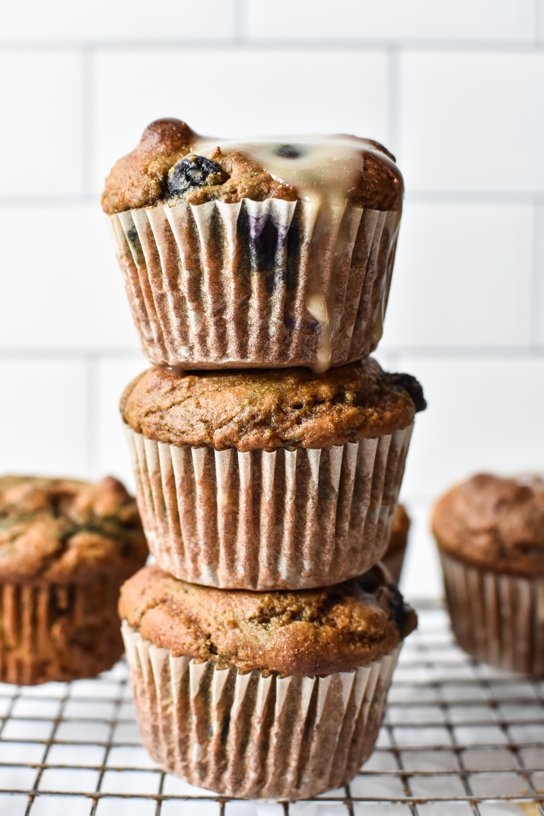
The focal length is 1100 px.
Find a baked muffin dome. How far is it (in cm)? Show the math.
Pixel: (270, 407)
Edges: (121, 410), (424, 402)
Span in the image = √((424 − 121)² + (410 − 402)²) = 303 px
True span ≈ 7.6 cm
Depth = focal length × true span ÷ span in the image = 1100 × 7.6 ÷ 303 = 27.6 cm
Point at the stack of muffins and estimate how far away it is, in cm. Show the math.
Pixel: (259, 452)
Edges: (255, 143), (269, 795)
Span in the image = √((269 − 255)² + (795 − 143)²) = 652 px
True span ≈ 16.4 cm
Depth = focal length × true span ÷ span in the image = 1100 × 16.4 ÷ 652 = 27.7 cm
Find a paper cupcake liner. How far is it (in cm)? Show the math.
Pixel: (257, 281)
Edges: (125, 279), (389, 284)
Span in the image = √((389 − 125)² + (284 − 279)²) = 264 px
True span ≈ 6.4 cm
Depth = focal length × true span ÷ span in the image = 1100 × 6.4 ÷ 264 = 26.7 cm
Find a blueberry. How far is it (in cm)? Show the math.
Pixel: (194, 175)
Edges: (168, 180), (223, 169)
Span in the image = √((223 − 168)² + (180 − 169)²) = 56 px
True span ≈ 1.3 cm
Depth = focal length × true span ÷ span in the image = 1100 × 1.3 ÷ 56 = 25.5 cm
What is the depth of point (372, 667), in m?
0.29
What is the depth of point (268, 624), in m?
0.28
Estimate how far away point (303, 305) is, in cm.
26.6
